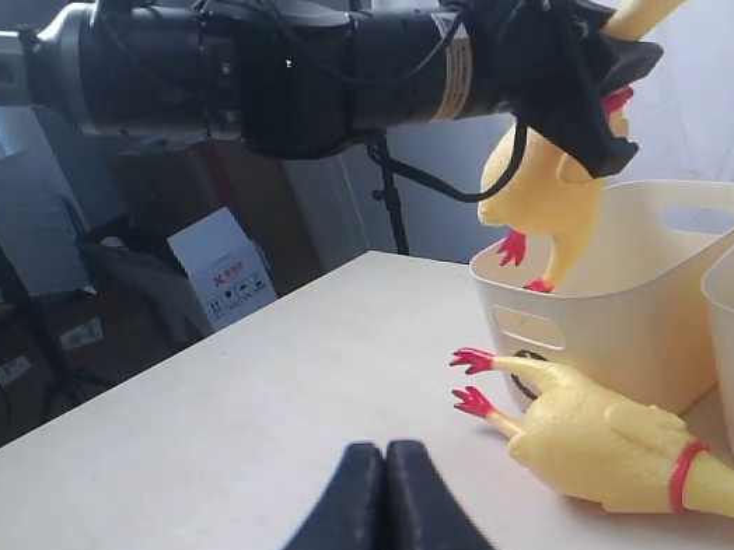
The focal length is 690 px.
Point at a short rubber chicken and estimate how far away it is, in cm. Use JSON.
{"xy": [618, 454], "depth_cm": 47.1}
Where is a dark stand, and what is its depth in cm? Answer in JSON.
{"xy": [67, 384], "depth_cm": 198.3}
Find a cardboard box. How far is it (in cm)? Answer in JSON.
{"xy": [220, 283], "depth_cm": 203.6}
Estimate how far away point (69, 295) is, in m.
2.334
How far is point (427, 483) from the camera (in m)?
0.099
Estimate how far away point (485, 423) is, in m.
0.641
